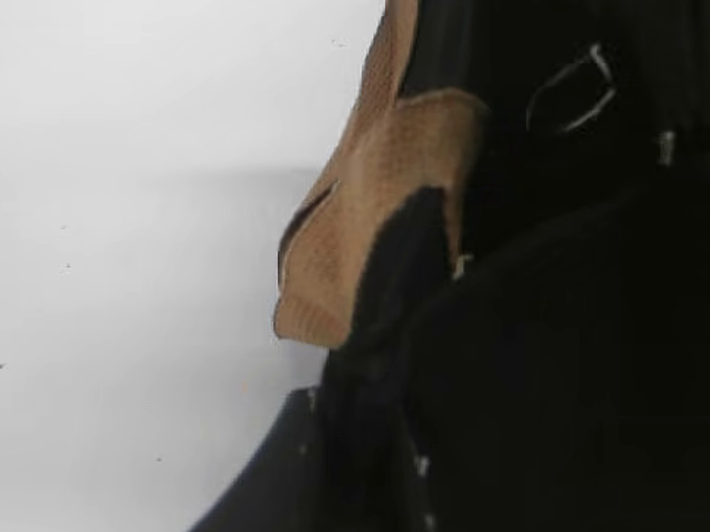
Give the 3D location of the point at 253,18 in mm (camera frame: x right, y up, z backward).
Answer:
(-65, 158, -457)

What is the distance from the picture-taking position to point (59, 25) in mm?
494

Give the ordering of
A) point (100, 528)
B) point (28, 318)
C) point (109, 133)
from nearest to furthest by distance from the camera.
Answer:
point (100, 528) → point (28, 318) → point (109, 133)

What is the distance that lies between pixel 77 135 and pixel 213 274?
5.83 inches

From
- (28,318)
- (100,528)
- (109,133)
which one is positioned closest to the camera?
(100,528)

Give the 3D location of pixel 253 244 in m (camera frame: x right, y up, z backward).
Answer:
(-0.047, 0.010, -0.334)

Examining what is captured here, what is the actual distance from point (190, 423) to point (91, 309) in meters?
0.083

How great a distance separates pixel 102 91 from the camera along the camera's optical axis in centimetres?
43.5

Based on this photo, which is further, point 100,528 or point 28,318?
point 28,318

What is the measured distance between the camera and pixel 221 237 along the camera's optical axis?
1.118 ft

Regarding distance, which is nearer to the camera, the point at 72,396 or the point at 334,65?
the point at 72,396

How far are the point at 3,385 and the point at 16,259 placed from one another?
74 mm

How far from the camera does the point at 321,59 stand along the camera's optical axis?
417 mm

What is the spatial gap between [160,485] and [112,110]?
9.49 inches

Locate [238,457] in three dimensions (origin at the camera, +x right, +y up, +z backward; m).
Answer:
(-0.043, -0.071, -0.268)

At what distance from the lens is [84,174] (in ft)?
1.273

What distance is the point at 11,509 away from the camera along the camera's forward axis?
26.9 centimetres

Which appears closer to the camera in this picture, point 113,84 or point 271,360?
point 271,360

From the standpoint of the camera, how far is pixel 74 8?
0.506 meters

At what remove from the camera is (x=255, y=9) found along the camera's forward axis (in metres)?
0.463

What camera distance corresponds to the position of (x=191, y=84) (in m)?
0.424

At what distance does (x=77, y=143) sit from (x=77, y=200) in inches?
1.91
